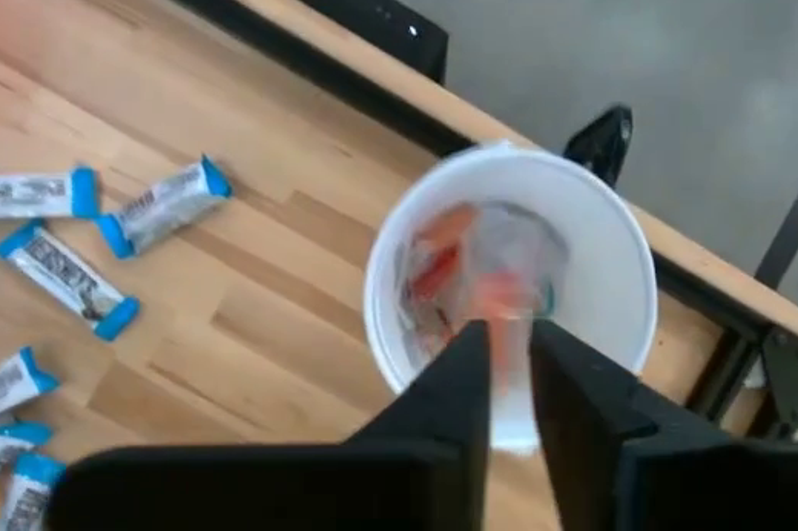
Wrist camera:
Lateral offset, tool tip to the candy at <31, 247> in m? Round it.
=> Left by 0.31m.
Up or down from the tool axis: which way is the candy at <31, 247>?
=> Down.
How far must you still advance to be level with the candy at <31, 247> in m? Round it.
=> Roughly 0.21m.
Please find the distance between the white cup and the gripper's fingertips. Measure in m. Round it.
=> Roughly 0.16m.
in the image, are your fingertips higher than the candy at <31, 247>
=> No.
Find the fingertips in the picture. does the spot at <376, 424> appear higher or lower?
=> Lower.
